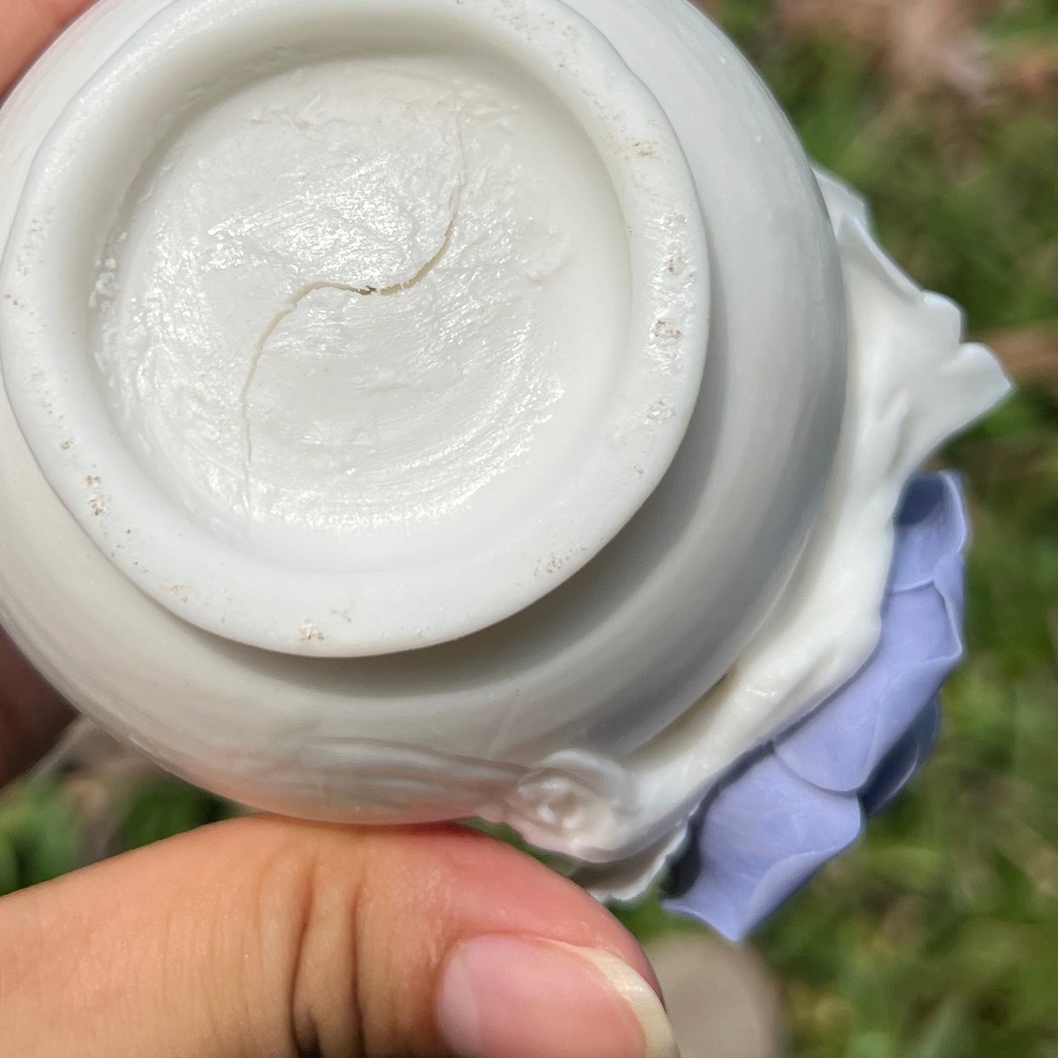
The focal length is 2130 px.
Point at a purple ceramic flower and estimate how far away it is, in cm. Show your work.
Position in the image: (840, 739)
Endpoints: (719, 930), (965, 507)
Span in pixels = √((965 - 719)² + (930 - 507)²) = 489 px
True span ≈ 4.1 cm
Distance from the camera = focal length × true span / span in pixels = 2130 × 4.1 / 489 = 17.9 cm
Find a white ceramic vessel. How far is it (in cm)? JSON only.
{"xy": [429, 384], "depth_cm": 16.6}
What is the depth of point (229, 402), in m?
0.168
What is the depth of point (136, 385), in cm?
16.9
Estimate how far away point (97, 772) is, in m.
0.251
